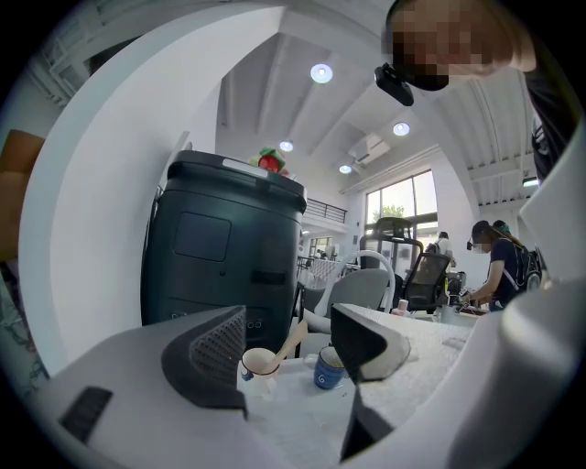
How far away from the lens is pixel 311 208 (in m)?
6.413

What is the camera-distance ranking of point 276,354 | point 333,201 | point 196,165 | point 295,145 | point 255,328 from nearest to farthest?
point 276,354, point 196,165, point 255,328, point 295,145, point 333,201

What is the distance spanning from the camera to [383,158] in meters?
4.551

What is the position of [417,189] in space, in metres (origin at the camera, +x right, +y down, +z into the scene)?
(4.583, -1.693, 3.889)

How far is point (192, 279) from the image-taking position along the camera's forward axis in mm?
331

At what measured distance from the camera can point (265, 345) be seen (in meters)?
0.407

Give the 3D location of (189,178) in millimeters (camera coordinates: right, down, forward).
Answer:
(-306, -172, 342)

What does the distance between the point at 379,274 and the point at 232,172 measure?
684mm

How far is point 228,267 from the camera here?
37.4 centimetres

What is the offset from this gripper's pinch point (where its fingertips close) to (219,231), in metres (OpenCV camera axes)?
(-0.217, -0.065, 0.260)

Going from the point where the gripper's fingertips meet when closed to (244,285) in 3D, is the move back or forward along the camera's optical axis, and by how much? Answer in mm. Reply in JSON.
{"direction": "forward", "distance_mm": 280}

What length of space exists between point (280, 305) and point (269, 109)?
6054mm

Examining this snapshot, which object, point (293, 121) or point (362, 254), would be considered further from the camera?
point (293, 121)

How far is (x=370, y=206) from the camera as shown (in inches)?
233.98

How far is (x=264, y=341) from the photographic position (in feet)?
1.328

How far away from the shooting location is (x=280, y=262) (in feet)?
1.489

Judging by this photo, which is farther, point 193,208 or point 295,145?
point 295,145

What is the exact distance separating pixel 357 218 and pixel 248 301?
6.891 m

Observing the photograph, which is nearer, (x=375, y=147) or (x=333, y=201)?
(x=375, y=147)

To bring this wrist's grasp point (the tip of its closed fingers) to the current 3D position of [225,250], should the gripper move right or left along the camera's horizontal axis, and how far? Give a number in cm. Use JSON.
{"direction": "left", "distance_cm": 19.9}

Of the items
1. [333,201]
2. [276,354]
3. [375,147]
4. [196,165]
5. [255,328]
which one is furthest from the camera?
[333,201]

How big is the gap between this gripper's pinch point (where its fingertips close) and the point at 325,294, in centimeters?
22.4

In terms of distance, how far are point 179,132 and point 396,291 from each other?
2616 millimetres

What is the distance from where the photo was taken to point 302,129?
4.665m

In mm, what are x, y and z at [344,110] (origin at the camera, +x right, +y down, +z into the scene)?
(1744, -4174, 3516)

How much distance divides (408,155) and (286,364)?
6.027 metres

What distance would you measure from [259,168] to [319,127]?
5.787 meters
